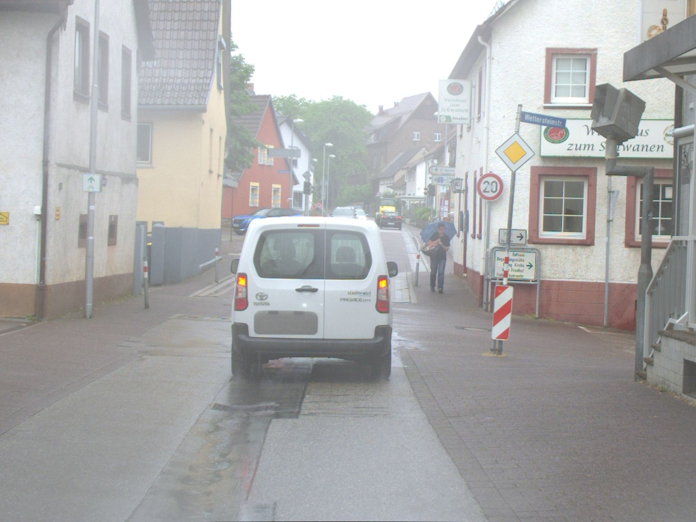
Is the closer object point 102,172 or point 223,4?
point 102,172

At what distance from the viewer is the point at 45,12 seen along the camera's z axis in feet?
78.1

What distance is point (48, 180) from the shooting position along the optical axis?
23794 mm

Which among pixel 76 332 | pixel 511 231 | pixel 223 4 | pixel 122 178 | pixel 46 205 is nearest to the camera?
pixel 76 332

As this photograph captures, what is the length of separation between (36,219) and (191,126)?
1618 cm

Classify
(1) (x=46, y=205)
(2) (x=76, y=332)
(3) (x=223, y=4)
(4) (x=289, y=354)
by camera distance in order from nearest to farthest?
(4) (x=289, y=354)
(2) (x=76, y=332)
(1) (x=46, y=205)
(3) (x=223, y=4)

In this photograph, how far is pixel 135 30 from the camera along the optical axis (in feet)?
94.9

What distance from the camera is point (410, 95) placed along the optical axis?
68.8 feet

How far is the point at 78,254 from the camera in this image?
24715 millimetres

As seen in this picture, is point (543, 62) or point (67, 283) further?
point (543, 62)

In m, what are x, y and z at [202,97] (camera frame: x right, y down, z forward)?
(-3.87, -4.32, 39.55)

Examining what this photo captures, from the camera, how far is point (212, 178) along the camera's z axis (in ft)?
130

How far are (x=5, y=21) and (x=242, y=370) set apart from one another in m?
10.4

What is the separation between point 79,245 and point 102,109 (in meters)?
2.70

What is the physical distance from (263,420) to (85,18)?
1101 centimetres

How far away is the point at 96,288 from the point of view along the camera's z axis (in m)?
26.1

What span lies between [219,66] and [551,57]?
473 inches

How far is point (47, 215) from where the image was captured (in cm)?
2382

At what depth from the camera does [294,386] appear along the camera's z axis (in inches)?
622

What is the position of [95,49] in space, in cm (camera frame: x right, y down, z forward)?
(-437, -364, 2578)

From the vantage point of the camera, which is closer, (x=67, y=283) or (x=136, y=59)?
(x=67, y=283)

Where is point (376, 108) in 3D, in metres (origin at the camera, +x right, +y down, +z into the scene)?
(0.40, -2.13, 21.07)

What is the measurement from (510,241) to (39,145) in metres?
11.3
